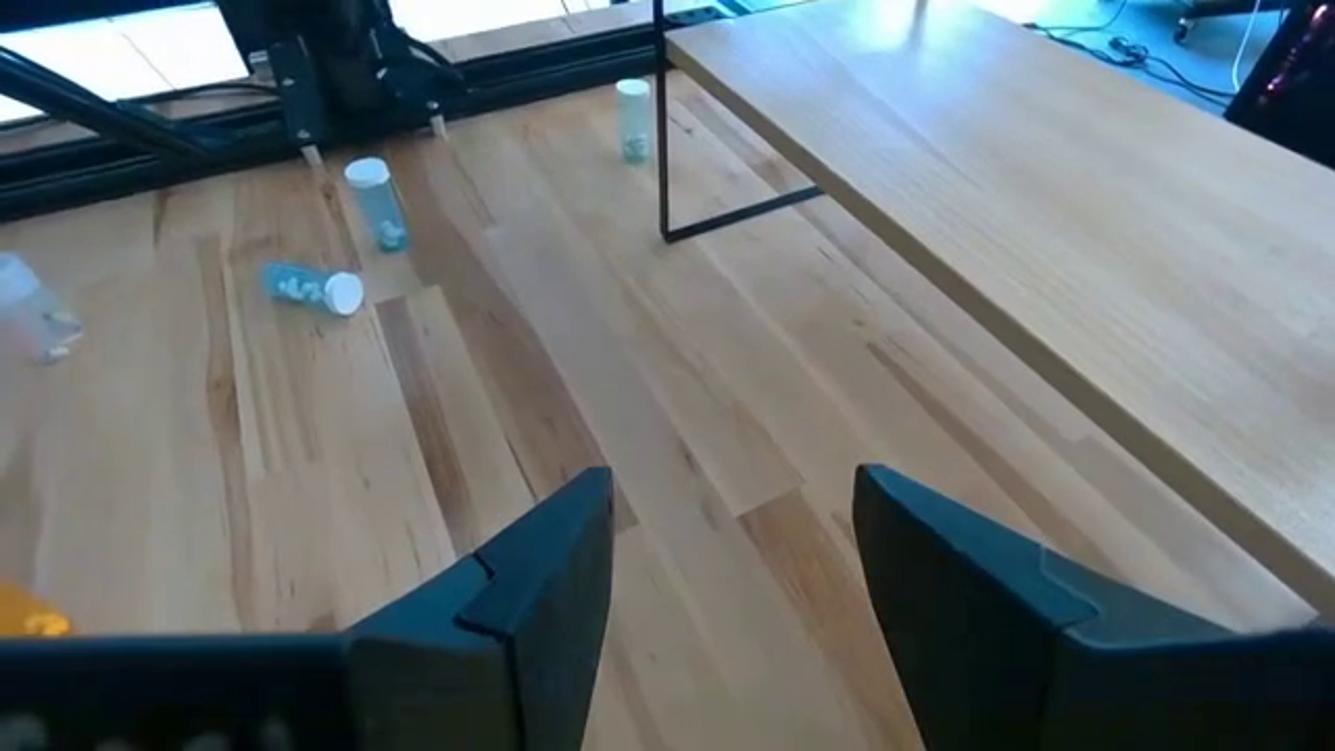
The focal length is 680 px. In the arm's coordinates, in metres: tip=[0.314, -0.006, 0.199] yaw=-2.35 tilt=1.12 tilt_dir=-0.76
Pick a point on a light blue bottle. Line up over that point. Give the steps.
Light blue bottle: pixel (368, 170)
Where the gripper would land: below the picture
Gap right in the picture ≈ -0.226 m
Gap up in the picture ≈ 0.349 m
Picture right, in the arm's axes = (cos(yaw), sin(yaw)) = (cos(-2.35), sin(-2.35)) = (-0.703, -0.711)
Picture up, in the arm's axes = (-sin(yaw), cos(yaw)) = (0.711, -0.703)
Move = gap right × picture right + gap up × picture up = -0.226 × (-0.703, -0.711) + 0.349 × (0.711, -0.703) = (0.407, -0.085) m
Target = tip + move = (0.314, -0.006) + (0.407, -0.085) = (0.721, -0.091) m
Distance to move = √(0.407² + (-0.085)²) = 0.416 m
Lined up already (within 0.02 m)? 0.416 ≥ 0.02, so no
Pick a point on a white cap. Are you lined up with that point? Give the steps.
White cap: pixel (345, 293)
Where the gripper would land: below the picture
Gap right in the picture ≈ -0.235 m
Gap up in the picture ≈ 0.278 m
Picture right, in the arm's axes = (cos(yaw), sin(yaw)) = (cos(-2.35), sin(-2.35)) = (-0.703, -0.711)
Picture up, in the arm's axes = (-sin(yaw), cos(yaw)) = (0.711, -0.703)
Move = gap right × picture right + gap up × picture up = -0.235 × (-0.703, -0.711) + 0.278 × (0.711, -0.703) = (0.363, -0.028) m
Target = tip + move = (0.314, -0.006) + (0.363, -0.028) = (0.677, -0.034) m
Distance to move = √(0.363² + (-0.028)²) = 0.364 m
Lined up (within 0.02 m)? 0.364 ≥ 0.02, so no
